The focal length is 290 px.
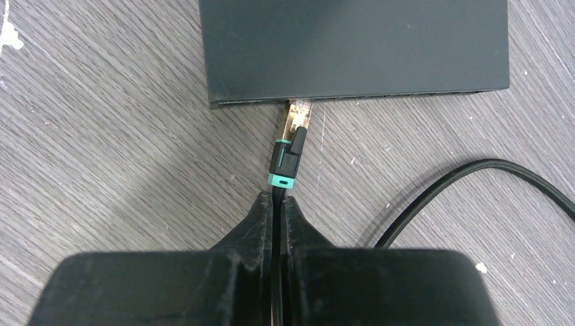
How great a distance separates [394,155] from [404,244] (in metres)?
0.054

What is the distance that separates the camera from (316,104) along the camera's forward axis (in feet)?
0.512

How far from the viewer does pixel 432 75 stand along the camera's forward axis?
144 mm

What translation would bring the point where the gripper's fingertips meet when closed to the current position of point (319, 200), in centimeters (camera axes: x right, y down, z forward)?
(2.2, 0.0, 1.0)

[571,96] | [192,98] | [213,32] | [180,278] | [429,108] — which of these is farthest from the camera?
[571,96]

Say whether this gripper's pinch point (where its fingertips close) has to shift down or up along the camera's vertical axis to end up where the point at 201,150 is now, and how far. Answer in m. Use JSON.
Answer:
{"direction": "up", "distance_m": 0.026}

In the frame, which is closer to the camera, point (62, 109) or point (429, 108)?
point (62, 109)

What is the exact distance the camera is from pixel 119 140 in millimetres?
133

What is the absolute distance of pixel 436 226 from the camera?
18.0 cm

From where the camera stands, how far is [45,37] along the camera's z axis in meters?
0.124

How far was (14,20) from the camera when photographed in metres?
0.121

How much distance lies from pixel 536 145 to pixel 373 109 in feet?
0.414

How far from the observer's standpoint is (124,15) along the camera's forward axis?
131 mm

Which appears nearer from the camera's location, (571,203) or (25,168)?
(25,168)

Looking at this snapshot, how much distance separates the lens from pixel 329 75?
13.0cm

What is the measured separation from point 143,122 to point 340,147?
0.327 ft

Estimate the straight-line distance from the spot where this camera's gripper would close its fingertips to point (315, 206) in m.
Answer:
0.023

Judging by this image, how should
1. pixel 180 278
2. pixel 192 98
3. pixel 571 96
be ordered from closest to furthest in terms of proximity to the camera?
1. pixel 180 278
2. pixel 192 98
3. pixel 571 96

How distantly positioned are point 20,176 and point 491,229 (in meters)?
0.261

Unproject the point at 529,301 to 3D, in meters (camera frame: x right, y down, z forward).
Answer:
(0.171, 0.094, 0.203)

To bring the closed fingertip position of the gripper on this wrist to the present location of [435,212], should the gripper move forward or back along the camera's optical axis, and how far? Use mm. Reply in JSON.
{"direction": "forward", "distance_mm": 30}

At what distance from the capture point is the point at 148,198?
0.451 ft

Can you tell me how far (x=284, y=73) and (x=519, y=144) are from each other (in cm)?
17.2

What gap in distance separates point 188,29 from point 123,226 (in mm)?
97

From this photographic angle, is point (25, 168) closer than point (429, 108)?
Yes

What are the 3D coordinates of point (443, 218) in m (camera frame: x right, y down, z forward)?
(0.099, 0.032, 0.181)

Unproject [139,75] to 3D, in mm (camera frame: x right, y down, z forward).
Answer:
(-67, -42, 134)
